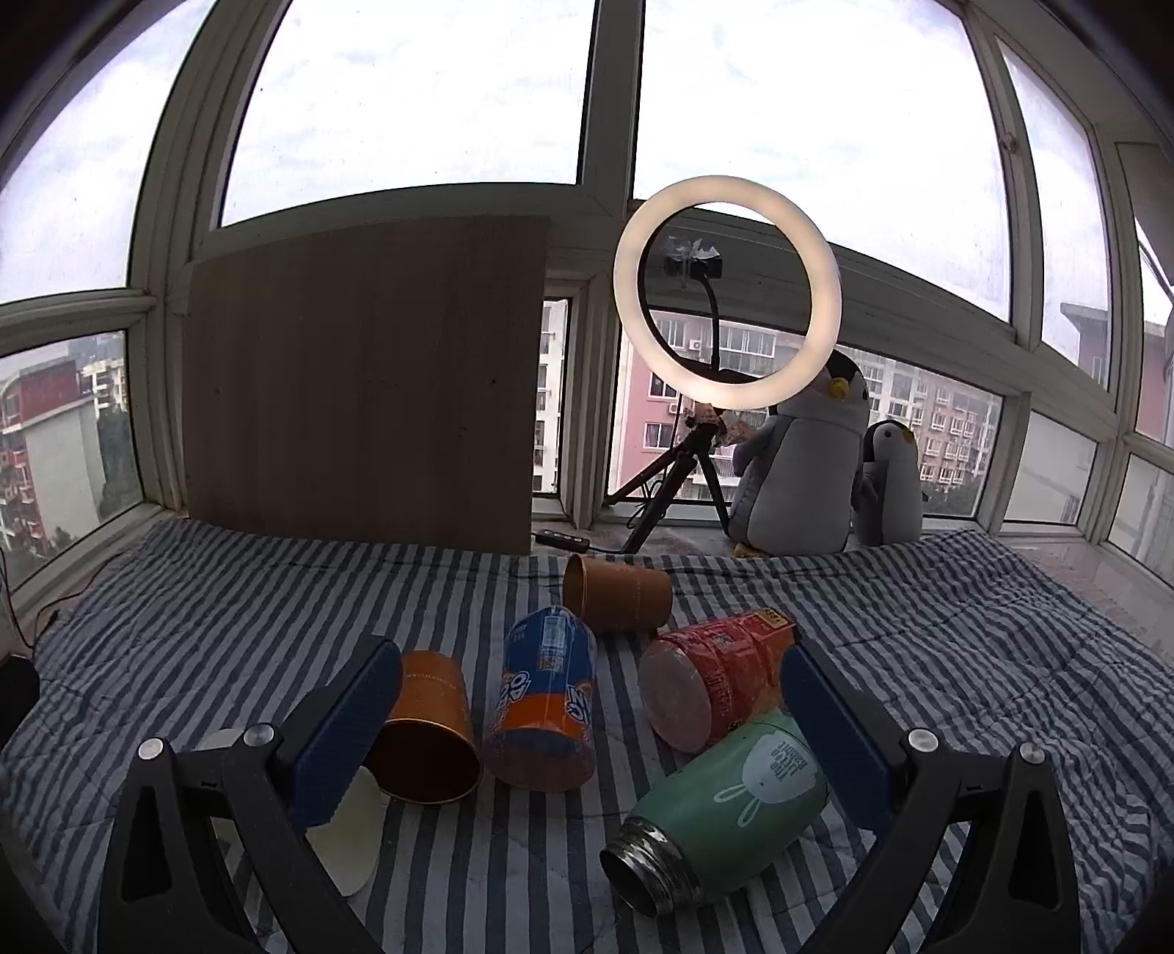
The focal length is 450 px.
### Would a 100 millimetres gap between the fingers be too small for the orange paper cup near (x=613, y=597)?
No.

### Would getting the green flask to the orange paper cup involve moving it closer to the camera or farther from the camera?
farther

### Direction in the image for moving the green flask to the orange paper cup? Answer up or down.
up

